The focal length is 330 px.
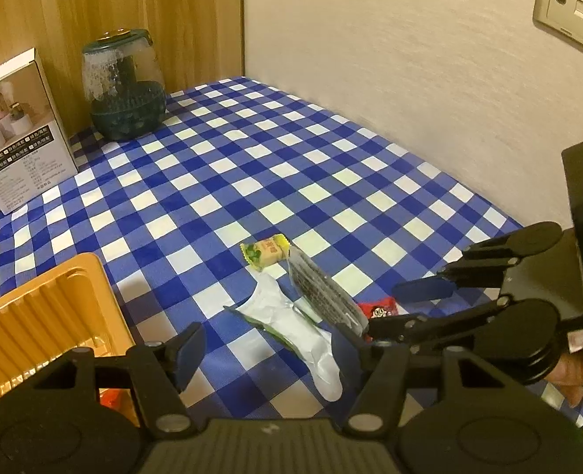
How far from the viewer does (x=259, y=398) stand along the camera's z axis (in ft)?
0.698

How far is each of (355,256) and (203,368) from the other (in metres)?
0.172

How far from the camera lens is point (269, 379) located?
0.224m

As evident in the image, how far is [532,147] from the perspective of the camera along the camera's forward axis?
307mm

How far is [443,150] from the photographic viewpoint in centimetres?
41.2

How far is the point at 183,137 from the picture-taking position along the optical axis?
0.457m

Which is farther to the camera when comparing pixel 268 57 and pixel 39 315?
pixel 268 57

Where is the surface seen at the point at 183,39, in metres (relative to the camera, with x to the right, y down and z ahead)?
(-0.196, -0.372, 0.512)

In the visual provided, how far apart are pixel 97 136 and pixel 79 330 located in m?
0.378

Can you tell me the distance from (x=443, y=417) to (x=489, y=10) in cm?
41.2

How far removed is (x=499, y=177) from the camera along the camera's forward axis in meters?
0.362

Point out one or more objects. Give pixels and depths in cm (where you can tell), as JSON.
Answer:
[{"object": "orange tray", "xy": [14, 322], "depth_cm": 18.1}, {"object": "white wrapper", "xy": [300, 336], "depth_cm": 22.7}, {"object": "white box", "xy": [14, 134], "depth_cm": 28.9}, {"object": "socket", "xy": [569, 9]}, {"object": "dark green jar", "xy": [124, 88], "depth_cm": 38.9}, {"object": "yellow-green candy", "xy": [265, 251], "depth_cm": 29.6}]

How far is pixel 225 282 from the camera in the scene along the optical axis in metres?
0.284

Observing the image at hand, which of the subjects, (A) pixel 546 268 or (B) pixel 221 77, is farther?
(B) pixel 221 77

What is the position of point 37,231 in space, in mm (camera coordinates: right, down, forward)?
(-310, -10, 315)

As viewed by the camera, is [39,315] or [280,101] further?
[280,101]

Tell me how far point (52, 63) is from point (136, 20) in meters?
0.160

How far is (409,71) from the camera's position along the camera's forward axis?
39.1cm
